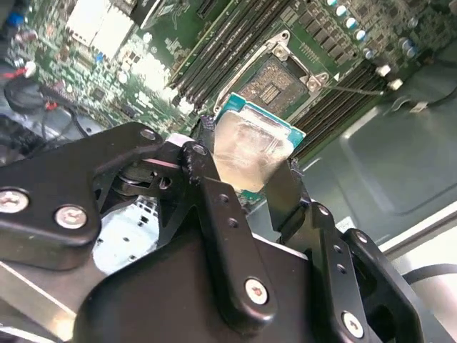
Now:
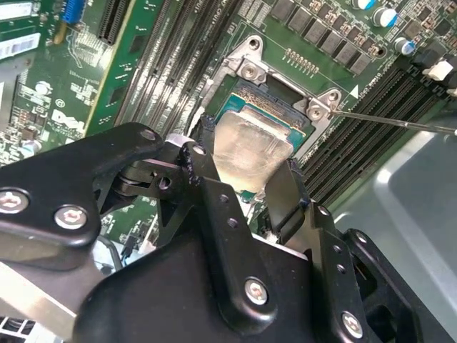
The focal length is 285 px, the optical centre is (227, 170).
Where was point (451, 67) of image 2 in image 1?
[389, 69]
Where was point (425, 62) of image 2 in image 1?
[377, 63]
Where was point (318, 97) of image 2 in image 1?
[315, 76]
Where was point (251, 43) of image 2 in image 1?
[283, 35]
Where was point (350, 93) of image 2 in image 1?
[334, 77]
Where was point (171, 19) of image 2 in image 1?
[241, 12]
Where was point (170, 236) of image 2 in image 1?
on the gripper
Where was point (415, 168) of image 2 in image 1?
[365, 130]
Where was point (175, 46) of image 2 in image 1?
[238, 28]
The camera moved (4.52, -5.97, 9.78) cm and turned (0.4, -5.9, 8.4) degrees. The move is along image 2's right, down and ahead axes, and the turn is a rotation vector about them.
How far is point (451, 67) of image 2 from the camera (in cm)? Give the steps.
Same point in image 1: (389, 69)
Lens distortion: small
Corrected for the turn = (389, 69) rotated by (-0.4, 5.9, -8.4) degrees = (412, 39)
Parallax in x = 412 − 451 = -39 px
Pixels from centre = 412 − 227 = 185 px
Depth = (focal length × move right − pixels from centre × move ahead) ÷ parallax = (285 × 4.52 − 185 × 9.78) ÷ (-39) = (1288.2 − 1809.3) ÷ (-39) = -521.1 ÷ (-39) = 13.4 cm
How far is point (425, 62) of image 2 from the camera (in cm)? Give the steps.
Same point in image 1: (377, 63)
Lens distortion: small
Corrected for the turn = (377, 63) rotated by (-0.4, 5.9, -8.4) degrees = (397, 35)
Parallax in x = 397 − 425 = -28 px
Pixels from centre = 397 − 227 = 170 px
Depth = (focal length × move right − pixels from centre × move ahead) ÷ parallax = (285 × 4.52 − 170 × 9.78) ÷ (-28) = (1288.2 − 1662.6) ÷ (-28) = -374.4 ÷ (-28) = 13.4 cm
